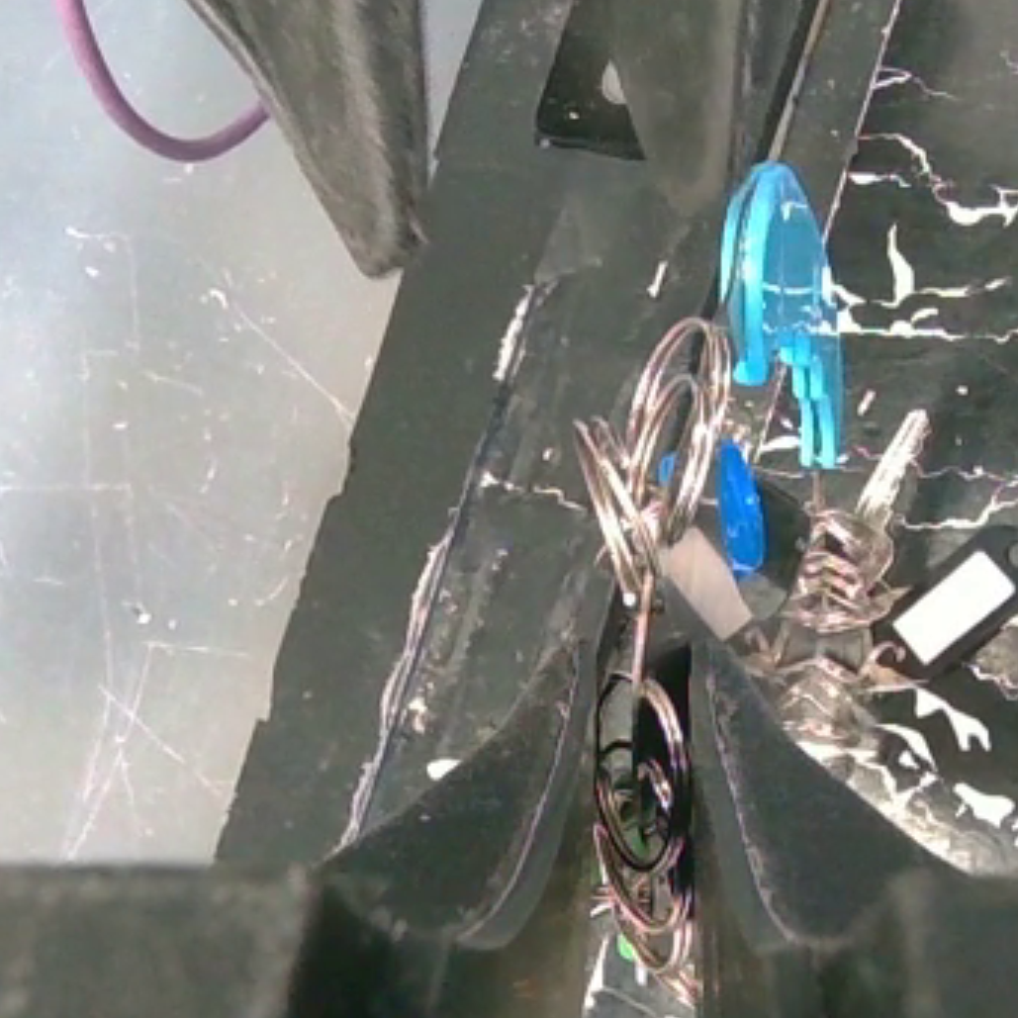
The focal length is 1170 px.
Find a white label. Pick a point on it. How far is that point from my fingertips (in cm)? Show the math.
Where the fingertips would meet: pixel (645, 671), depth ~ 14.9 cm
White label: pixel (974, 592), depth ~ 29.3 cm
Ahead = object depth - fingertip depth = 29.3 - 14.9 = 14.4 cm
Right of the fingertips ~ 8.1 cm
Down from the fingertips ~ -0.1 cm
Total distance = sqrt(ahead**2 + right**2 + down**2) = sqrt(14.4**2 + 8.1**2 + (-0.1)**2) = 16.5 cm
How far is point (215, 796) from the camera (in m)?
0.405
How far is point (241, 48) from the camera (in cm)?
13.3
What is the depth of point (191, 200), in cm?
47.2
